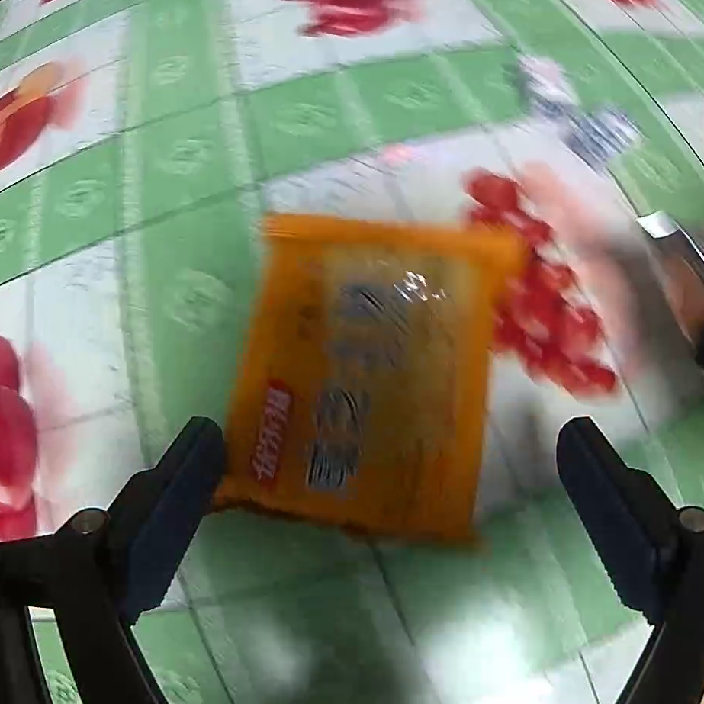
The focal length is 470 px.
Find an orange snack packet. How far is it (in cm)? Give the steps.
Location: (355, 425)
Edges: (248, 347), (485, 392)
Size in the image = √((485 - 248)² + (392 - 347)²) = 241 px
Actual size ≈ 7.2 cm
Depth = focal length · actual size / size in the image = 470 · 7.2 / 241 = 14.0 cm
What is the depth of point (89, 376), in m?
0.139
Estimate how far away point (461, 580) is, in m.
0.119
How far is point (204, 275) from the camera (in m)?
0.156
